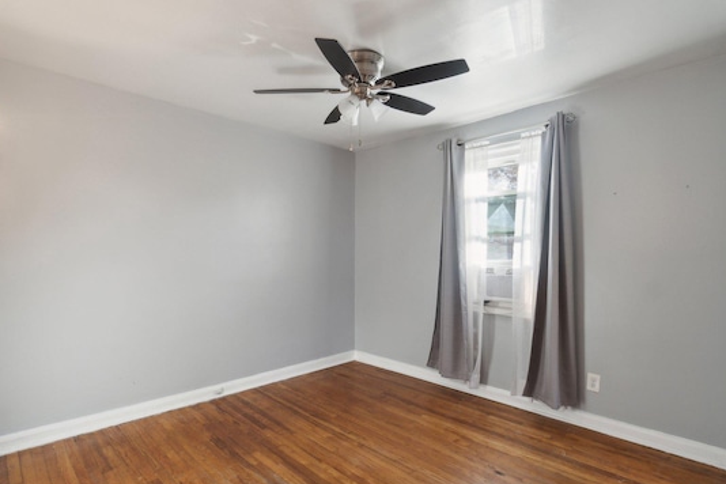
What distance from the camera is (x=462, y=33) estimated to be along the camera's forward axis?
211 centimetres

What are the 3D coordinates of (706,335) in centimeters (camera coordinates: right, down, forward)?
(214, 59, 249)

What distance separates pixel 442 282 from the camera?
362 centimetres

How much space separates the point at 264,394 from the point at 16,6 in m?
3.13

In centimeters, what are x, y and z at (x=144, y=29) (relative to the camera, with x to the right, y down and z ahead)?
(-119, -116, 196)

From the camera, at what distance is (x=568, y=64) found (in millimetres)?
2512

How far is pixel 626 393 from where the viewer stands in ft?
8.96

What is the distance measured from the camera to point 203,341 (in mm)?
3173

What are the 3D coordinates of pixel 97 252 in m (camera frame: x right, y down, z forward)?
(-1.95, 0.07, 2.59)

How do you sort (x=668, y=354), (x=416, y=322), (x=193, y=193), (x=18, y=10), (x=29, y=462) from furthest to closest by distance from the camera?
(x=416, y=322), (x=193, y=193), (x=668, y=354), (x=29, y=462), (x=18, y=10)

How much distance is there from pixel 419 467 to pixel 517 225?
2.00 m

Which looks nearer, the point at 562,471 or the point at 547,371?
the point at 562,471

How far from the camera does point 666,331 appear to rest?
2.61 m

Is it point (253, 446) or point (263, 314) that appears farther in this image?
point (263, 314)

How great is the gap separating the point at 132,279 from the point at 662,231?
3799 millimetres

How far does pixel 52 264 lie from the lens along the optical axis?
7.86 ft

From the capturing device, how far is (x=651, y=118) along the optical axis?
2.68 metres

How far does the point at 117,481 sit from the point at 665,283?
362 cm

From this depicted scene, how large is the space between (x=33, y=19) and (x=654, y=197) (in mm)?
3882

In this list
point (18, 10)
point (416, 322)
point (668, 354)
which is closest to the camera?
point (18, 10)

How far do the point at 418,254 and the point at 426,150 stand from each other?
1090 millimetres

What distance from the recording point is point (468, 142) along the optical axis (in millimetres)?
3547

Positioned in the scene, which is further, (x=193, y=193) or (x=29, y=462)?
(x=193, y=193)
